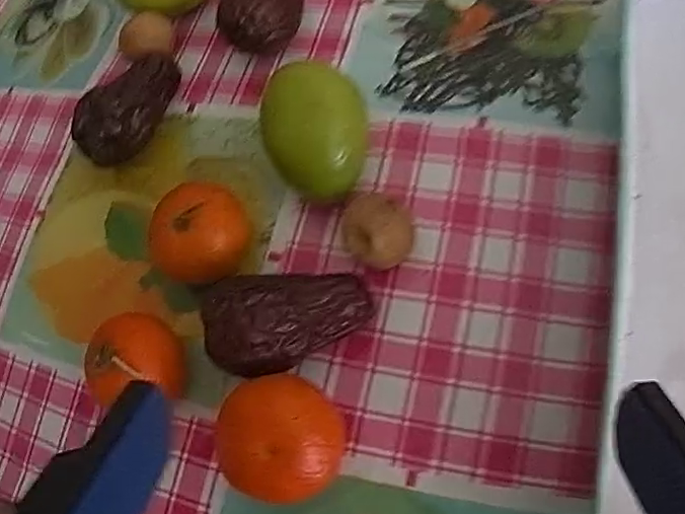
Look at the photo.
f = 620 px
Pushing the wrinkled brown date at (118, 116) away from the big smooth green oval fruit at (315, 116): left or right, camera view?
Left

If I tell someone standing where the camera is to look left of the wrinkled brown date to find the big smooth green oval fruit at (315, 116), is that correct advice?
No

